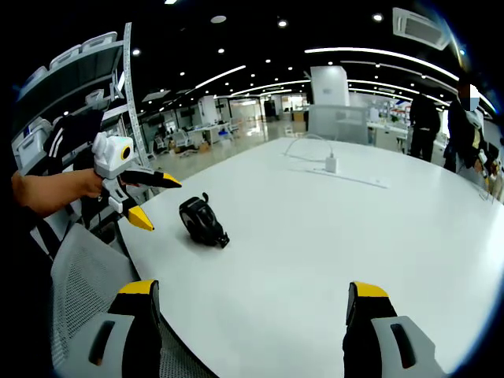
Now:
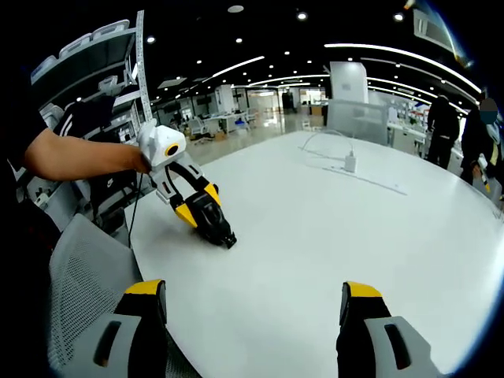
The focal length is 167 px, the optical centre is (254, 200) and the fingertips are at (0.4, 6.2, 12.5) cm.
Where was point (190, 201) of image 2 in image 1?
[185, 206]
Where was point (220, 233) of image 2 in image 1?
[214, 234]
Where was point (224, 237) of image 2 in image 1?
[217, 238]
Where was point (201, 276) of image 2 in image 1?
[198, 275]
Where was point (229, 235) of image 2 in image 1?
[222, 236]
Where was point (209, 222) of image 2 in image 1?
[203, 224]
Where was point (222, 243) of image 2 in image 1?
[216, 244]
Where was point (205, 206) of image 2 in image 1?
[199, 210]
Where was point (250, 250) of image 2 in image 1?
[244, 251]
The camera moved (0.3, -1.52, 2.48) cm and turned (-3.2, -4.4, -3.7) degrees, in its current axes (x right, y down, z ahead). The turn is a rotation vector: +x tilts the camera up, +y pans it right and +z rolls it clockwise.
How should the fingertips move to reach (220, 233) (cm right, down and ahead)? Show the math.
In image 1: (214, 234)
Lens distortion: small
Without the rotation = (214, 234) rotated by (3.2, 4.4, 3.7) degrees = (226, 222)
Parallax in y = 222 - 233 = -11 px
Pixels from centre = 222 - 200 = 22 px
Depth = (focal length * move down - pixels from centre * move ahead) / parallax = (167 * (-1.52) - 22 * 2.48) / (-11) = (-253.84 - 54.56) / (-11) = -308.4 / (-11) = 28.0 cm
Right of the camera ~ -5.8 cm
Down from the camera ~ 5.8 cm
Offset = (right, down, depth) - fingertips = (-5.8, 5.8, 28.0) - (0.4, 6.2, 12.5) = (-6.2, -0.4, 15.5) cm
Between the fingers? no
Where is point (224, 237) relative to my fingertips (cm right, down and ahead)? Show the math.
In image 1: (217, 238)
Lens distortion: small
Without the rotation = (217, 238) rotated by (3.2, 4.4, 3.7) degrees = (229, 226)
Parallax in y = 226 - 237 = -11 px
Pixels from centre = 226 - 200 = 26 px
Depth = (focal length * move down - pixels from centre * move ahead) / parallax = (167 * (-1.52) - 26 * 2.48) / (-11) = (-253.84 - 64.48) / (-11) = -318.32 / (-11) = 28.9 cm
Right of the camera ~ -5.4 cm
Down from the camera ~ 6.7 cm
Offset = (right, down, depth) - fingertips = (-5.4, 6.7, 28.9) - (0.4, 6.2, 12.5) = (-5.8, 0.5, 16.4) cm
Between the fingers? no
